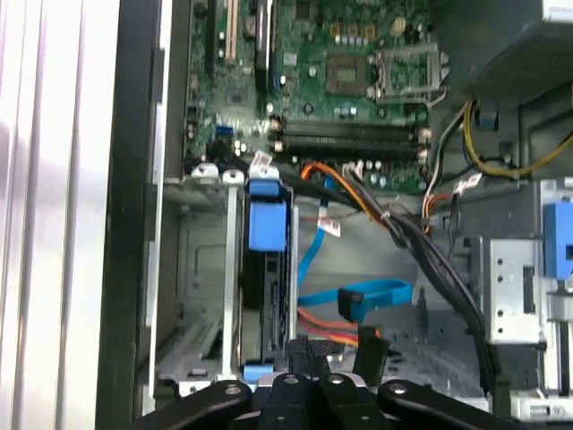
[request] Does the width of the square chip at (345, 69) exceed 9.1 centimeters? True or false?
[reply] false
